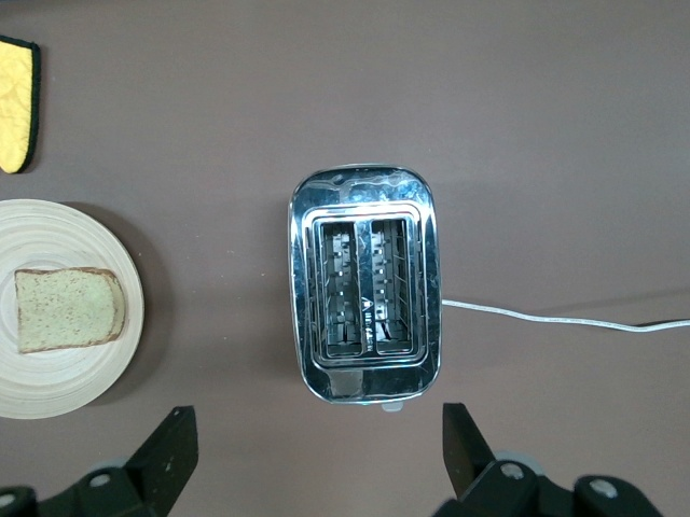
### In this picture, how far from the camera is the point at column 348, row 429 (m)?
0.628 m.

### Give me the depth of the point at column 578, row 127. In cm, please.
59.9 cm.

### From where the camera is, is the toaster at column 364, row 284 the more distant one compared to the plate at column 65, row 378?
No.

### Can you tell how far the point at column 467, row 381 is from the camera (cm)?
62.3 cm.

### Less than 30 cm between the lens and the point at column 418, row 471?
No.

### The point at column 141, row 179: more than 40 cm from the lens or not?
Yes.

